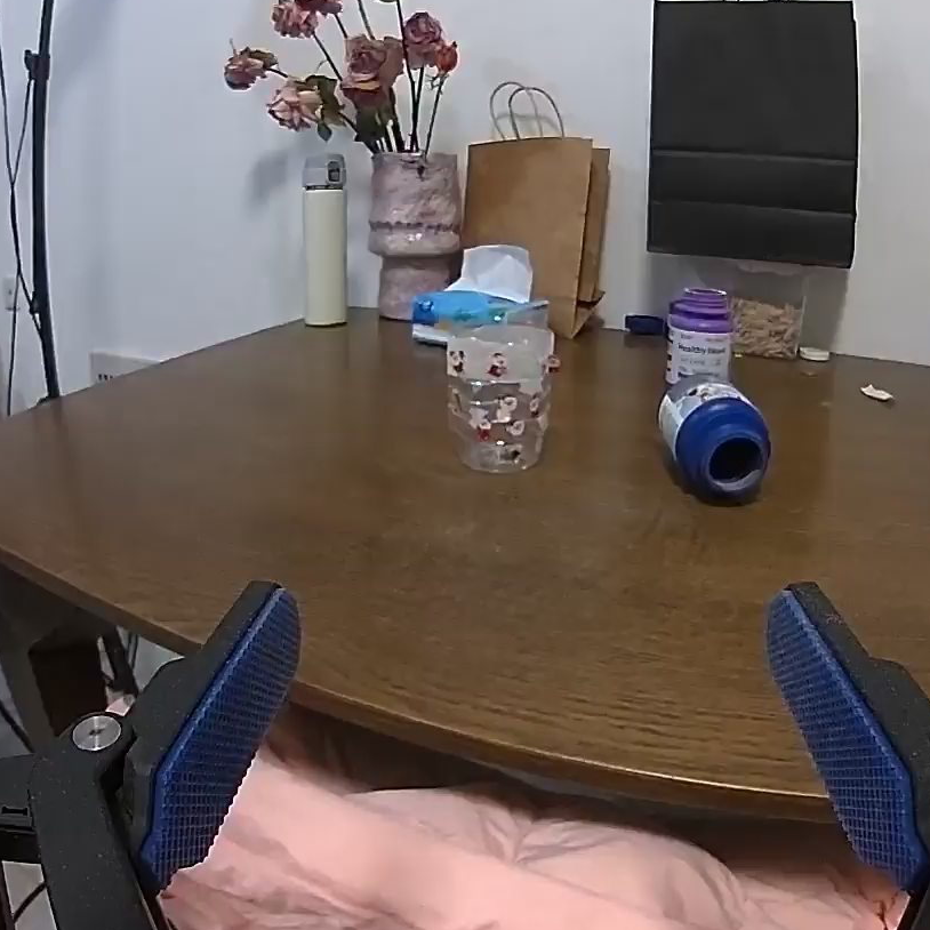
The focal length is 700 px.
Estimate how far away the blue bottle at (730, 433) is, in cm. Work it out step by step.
Real size ≈ 6.2 cm
Edge pixels: (672, 458), (764, 419)
Size in the image = √((764 − 672)² + (458 − 419)²) = 100 px
Depth = focal length × real size / size in the image = 700 × 6.2 / 100 = 43.4 cm
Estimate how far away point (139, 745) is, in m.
0.07
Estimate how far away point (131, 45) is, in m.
1.15
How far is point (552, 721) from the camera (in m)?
0.24
